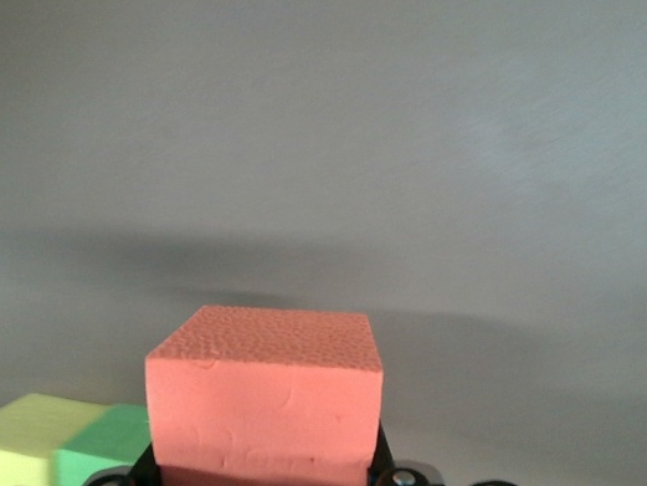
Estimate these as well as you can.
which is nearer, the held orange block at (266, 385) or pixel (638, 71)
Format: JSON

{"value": "held orange block at (266, 385)"}

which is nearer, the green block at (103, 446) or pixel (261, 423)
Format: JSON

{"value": "pixel (261, 423)"}

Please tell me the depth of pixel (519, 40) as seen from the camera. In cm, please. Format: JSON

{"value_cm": 24.2}

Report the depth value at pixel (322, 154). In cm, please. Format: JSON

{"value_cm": 26.0}

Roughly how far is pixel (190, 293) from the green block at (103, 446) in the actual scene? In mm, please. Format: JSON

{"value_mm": 92}

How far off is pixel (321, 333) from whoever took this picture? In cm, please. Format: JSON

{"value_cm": 14.0}

